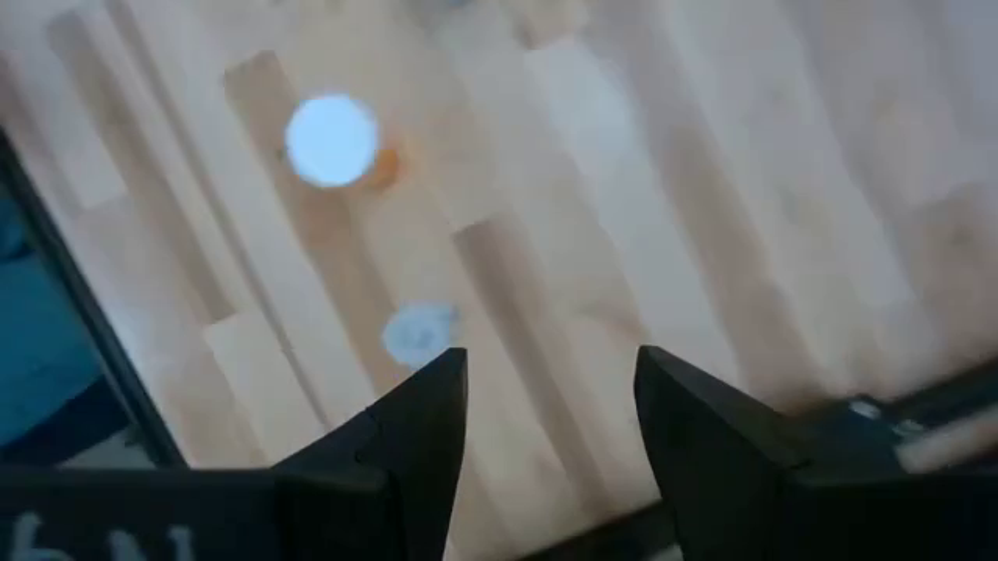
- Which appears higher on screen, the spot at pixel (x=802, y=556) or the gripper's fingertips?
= the gripper's fingertips
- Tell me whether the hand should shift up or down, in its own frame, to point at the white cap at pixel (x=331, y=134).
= up
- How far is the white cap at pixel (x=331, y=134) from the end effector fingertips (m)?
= 0.195
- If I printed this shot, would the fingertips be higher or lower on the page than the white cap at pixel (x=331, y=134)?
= lower
